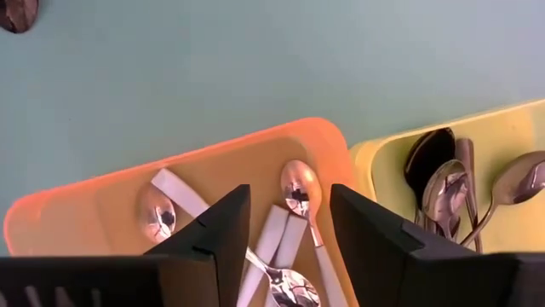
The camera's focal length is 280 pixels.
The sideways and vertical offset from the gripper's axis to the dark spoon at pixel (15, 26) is 192 mm to the left and 72 mm up.
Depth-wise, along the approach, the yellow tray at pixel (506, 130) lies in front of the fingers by 127 mm.
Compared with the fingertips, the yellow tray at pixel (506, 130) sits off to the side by 187 mm to the right.
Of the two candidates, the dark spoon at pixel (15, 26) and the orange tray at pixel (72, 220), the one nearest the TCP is the orange tray.
